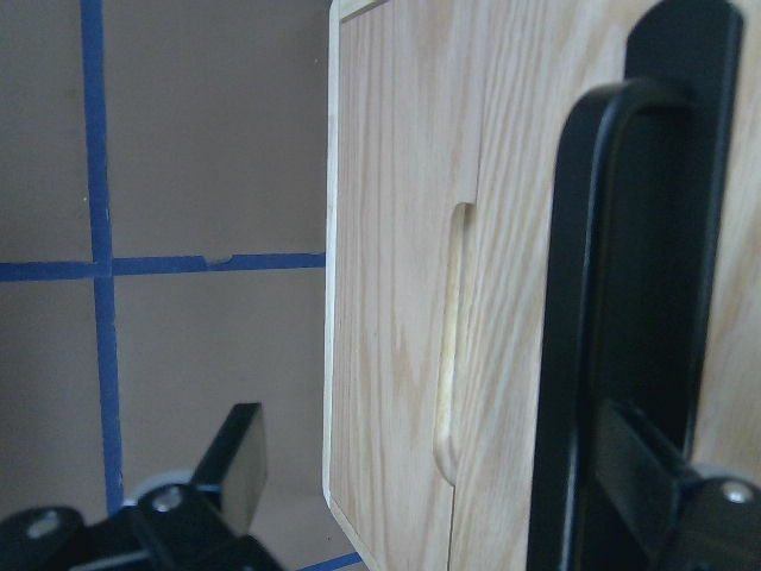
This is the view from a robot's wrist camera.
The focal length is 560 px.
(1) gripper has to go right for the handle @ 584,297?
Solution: yep
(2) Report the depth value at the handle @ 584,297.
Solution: 13.3 centimetres
